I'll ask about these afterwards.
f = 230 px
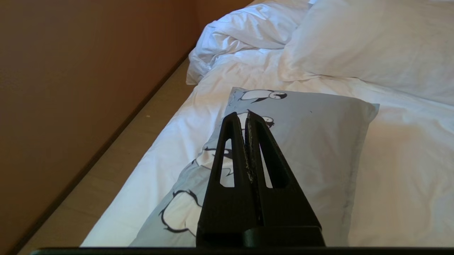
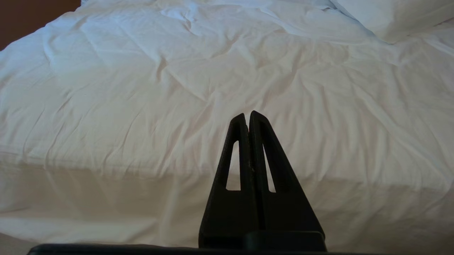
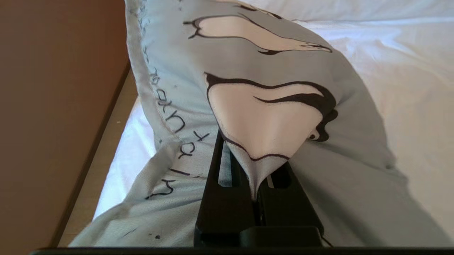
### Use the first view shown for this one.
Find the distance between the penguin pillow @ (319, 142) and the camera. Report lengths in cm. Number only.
42.1

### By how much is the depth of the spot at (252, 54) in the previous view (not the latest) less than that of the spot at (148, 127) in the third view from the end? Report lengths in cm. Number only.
101.2

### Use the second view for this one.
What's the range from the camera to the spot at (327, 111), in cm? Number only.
40.4

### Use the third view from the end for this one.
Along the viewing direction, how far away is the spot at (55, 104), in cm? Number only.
112.0

